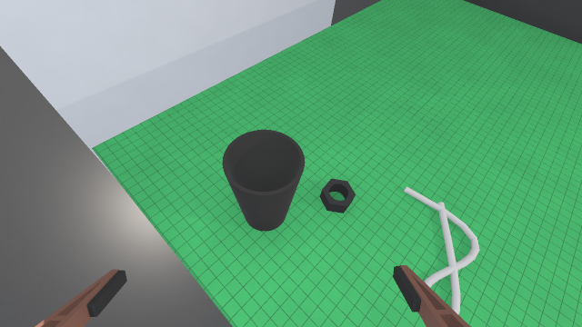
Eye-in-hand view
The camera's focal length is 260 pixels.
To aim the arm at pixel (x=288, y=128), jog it 10 mm to the right and 7 mm up.
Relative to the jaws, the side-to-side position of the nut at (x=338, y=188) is 67 mm to the right.
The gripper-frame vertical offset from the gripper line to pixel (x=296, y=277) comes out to 112 mm down.
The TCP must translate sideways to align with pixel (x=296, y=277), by 17 mm to the right.
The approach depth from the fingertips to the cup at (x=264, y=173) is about 181 mm.
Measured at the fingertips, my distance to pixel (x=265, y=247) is 181 mm.
